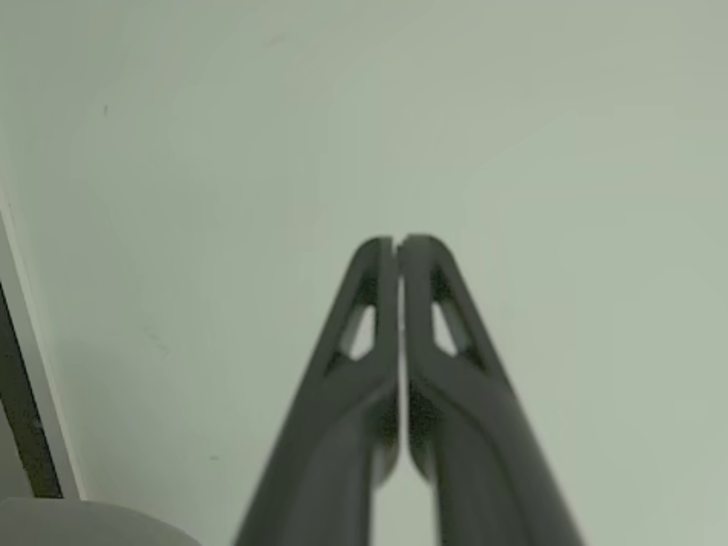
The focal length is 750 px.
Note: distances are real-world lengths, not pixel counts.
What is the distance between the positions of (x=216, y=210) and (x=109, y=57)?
0.186m

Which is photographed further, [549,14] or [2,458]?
[2,458]

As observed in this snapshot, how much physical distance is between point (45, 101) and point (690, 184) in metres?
0.649

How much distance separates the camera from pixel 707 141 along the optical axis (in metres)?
0.709

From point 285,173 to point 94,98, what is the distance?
20.1 cm

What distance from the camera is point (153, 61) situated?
701mm

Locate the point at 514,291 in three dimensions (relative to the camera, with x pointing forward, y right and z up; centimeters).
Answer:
(82.2, 16.7, -2.0)

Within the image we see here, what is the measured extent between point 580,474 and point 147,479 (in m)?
0.562

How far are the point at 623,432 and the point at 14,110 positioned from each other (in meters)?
0.776

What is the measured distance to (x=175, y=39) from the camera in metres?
0.687

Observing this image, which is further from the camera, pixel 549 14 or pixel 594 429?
pixel 594 429

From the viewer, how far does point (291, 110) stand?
2.366 feet

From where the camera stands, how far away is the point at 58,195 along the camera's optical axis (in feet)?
2.588

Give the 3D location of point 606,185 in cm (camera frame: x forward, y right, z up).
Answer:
(74.3, 24.6, 8.8)

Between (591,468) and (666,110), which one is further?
(591,468)

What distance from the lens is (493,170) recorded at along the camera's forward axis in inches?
29.29

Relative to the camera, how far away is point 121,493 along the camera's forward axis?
3.392 ft

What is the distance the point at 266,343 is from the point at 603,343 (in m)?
0.385

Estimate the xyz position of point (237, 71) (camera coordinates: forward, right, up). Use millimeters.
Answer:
(701, -119, 193)

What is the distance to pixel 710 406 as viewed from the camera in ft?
2.916

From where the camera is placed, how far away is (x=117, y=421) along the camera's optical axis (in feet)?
3.167
